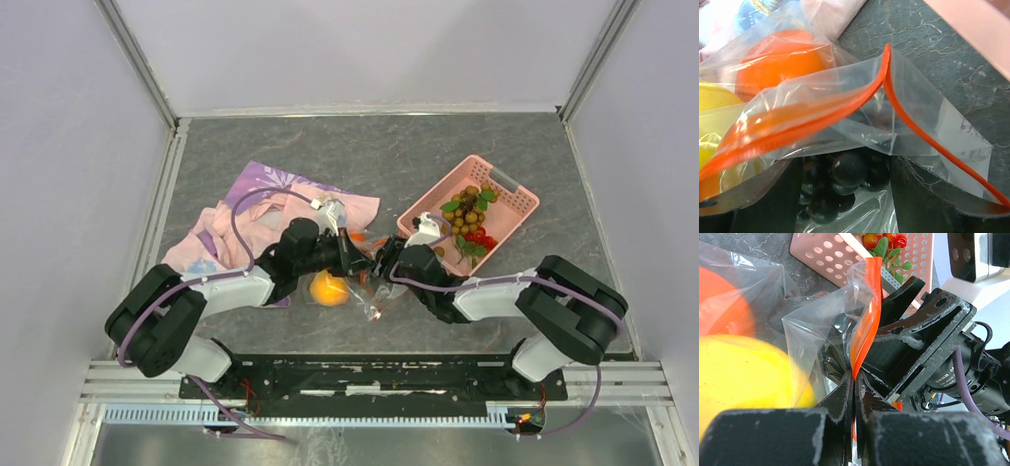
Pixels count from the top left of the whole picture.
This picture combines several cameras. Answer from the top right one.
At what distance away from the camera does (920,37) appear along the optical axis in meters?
0.176

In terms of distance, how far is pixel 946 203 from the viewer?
74 mm

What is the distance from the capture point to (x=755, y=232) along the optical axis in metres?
0.074

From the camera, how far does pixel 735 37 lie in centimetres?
24.4

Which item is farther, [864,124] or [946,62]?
[946,62]

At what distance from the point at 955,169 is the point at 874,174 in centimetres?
4.3

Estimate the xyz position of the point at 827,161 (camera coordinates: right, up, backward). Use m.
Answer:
(-0.015, -0.025, -0.146)

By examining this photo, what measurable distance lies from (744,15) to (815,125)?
17.4cm

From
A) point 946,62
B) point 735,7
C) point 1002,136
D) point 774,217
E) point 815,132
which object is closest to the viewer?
point 774,217

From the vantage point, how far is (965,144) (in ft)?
0.471

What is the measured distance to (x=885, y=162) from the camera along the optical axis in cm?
15.0

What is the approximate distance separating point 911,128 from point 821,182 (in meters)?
0.058

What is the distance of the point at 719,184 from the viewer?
0.387 feet

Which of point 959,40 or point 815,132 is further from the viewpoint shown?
point 959,40

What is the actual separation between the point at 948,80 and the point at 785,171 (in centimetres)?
11.1

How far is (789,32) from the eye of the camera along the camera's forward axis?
191mm

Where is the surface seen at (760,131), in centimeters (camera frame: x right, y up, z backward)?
(-4.0, -0.6, -11.2)

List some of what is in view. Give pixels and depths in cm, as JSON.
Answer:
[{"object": "orange-red zip strip", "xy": [786, 127], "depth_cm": 11.3}, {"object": "orange", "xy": [780, 58], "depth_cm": 16.5}]
